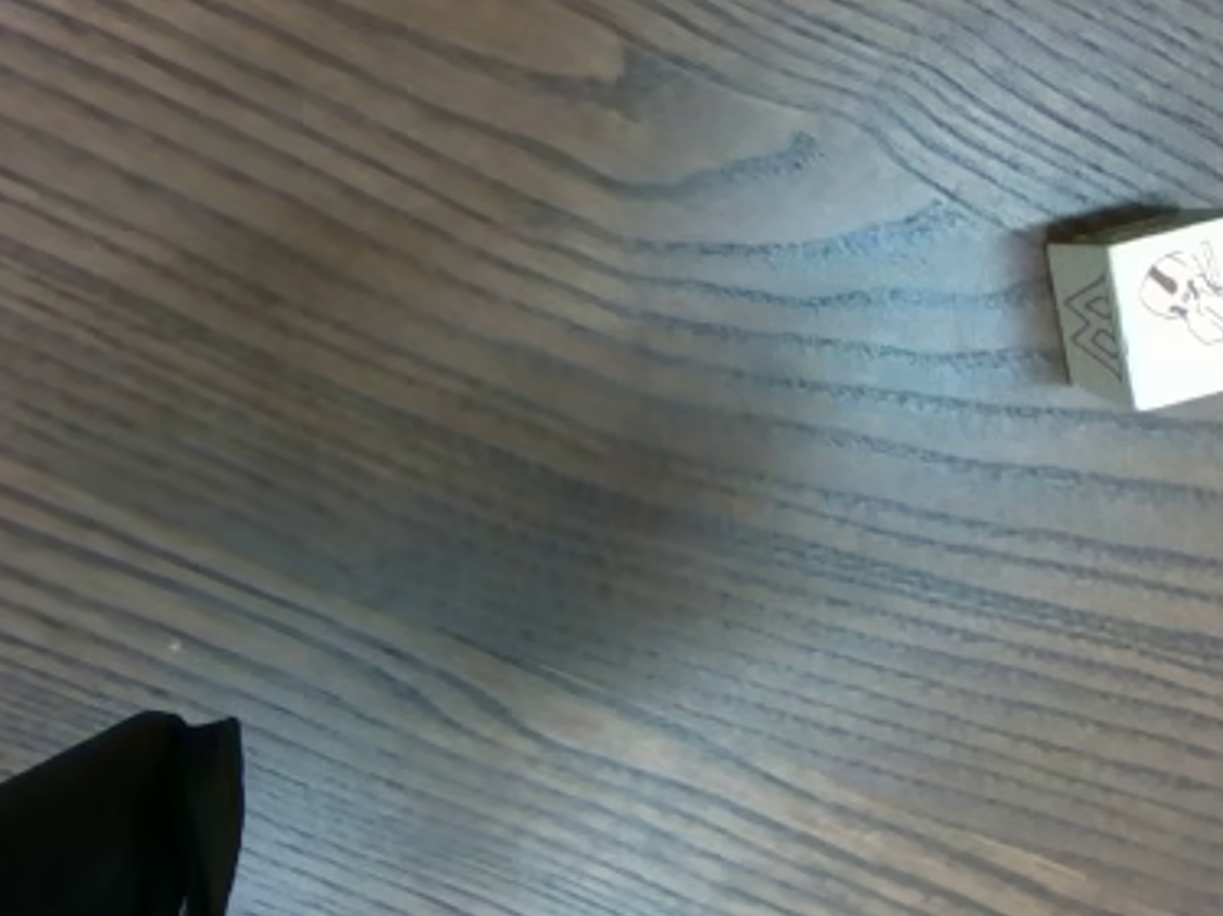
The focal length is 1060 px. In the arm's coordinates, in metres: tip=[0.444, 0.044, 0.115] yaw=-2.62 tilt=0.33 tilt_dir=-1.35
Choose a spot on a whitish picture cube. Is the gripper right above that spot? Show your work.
Whitish picture cube: pixel (1172, 308)
Where the gripper would land: (658, 487)
Error right in the image ≈ 0.089 m
Error up in the image ≈ 0.039 m
Image right, in the arm's axes = (cos(yaw), sin(yaw)) = (cos(-2.62), sin(-2.62)) = (-0.867, -0.498)
Image up, in the arm's axes = (-sin(yaw), cos(yaw)) = (0.498, -0.867)
Move = error right · image right + error up · image up = 0.089 · (-0.867, -0.498) + 0.039 · (0.498, -0.867) = (-0.058, -0.078) m
Target = tip + move = (0.444, 0.044) + (-0.058, -0.078) = (0.386, -0.034) m
Distance to move = √((-0.058)² + (-0.078)²) = 0.097 m
Lined up (within 0.02 m)? 0.097 ≥ 0.02, so no
